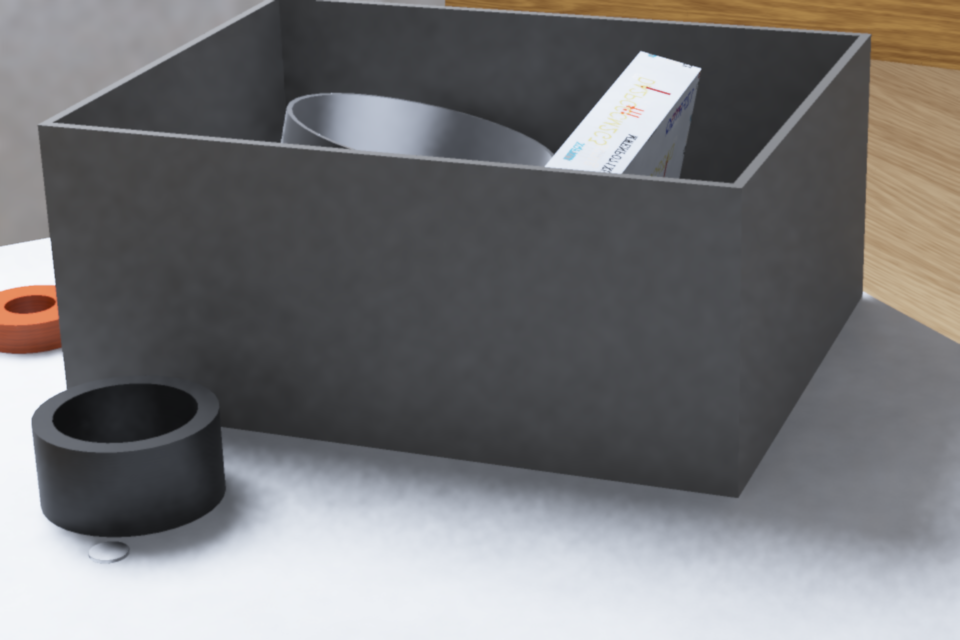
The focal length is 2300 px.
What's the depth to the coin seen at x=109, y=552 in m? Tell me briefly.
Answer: Roughly 1.15m from the viewpoint.
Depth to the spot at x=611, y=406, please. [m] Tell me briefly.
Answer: Around 1.20m.
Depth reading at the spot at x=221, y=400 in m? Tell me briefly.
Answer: Roughly 1.29m.
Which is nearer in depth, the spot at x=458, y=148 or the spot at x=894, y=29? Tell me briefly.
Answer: The spot at x=458, y=148, by the look of it.
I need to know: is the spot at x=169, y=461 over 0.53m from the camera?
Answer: yes
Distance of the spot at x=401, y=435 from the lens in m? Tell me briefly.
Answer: About 1.25m from the camera.
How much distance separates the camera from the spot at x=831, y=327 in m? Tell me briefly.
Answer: Roughly 1.37m.
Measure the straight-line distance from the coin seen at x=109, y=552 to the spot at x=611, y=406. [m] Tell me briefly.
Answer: Straight line: 0.27m.
